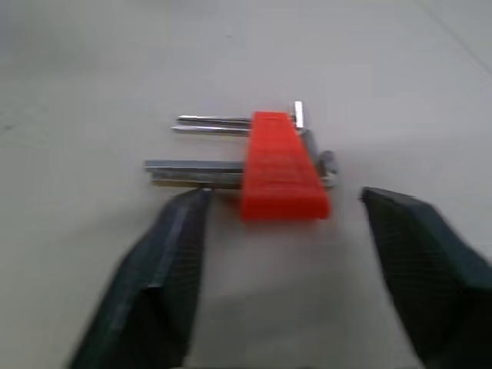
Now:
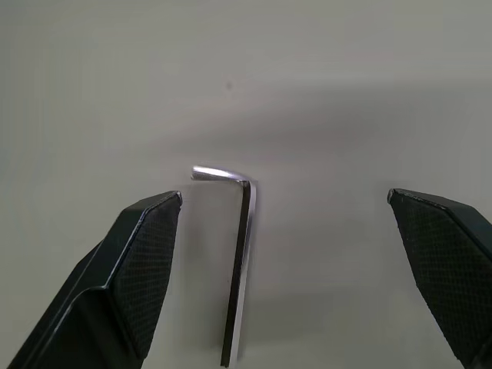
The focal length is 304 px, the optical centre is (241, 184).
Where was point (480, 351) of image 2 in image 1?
on the gripper
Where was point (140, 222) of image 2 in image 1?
on the gripper
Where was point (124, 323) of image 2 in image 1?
on the gripper
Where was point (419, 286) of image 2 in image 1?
on the gripper
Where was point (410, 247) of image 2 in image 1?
on the gripper
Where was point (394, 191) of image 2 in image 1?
on the gripper
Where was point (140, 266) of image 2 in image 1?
on the gripper
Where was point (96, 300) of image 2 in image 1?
on the gripper
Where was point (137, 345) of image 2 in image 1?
on the gripper
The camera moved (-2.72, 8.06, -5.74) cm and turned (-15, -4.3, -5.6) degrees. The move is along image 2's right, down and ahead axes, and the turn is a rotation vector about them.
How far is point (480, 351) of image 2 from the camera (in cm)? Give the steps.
Same point in image 1: it moves with the camera, so can't triangulate
Estimated depth ~ 6.2 cm
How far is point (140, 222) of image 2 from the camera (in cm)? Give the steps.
Same point in image 1: it moves with the camera, so can't triangulate
Estimated depth ~ 7.1 cm
